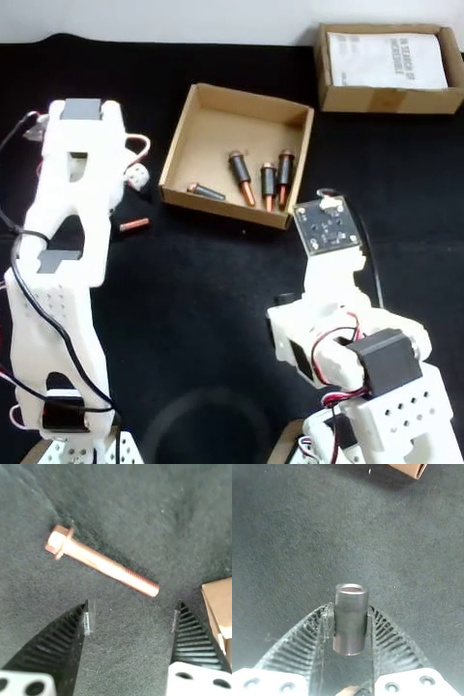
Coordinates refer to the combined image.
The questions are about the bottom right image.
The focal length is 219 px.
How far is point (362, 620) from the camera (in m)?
0.124
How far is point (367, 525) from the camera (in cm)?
23.4
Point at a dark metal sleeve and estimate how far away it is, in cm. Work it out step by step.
Location: (351, 619)
Endpoints: (348, 654), (352, 583)
Apparent size = sqrt((352 - 348)^2 + (654 - 583)^2) = 71 px
Actual size ≈ 4.1 cm
Distance = focal length * actual size / apparent size = 219 * 4.1 / 71 = 12.6 cm
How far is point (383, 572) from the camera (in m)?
0.230
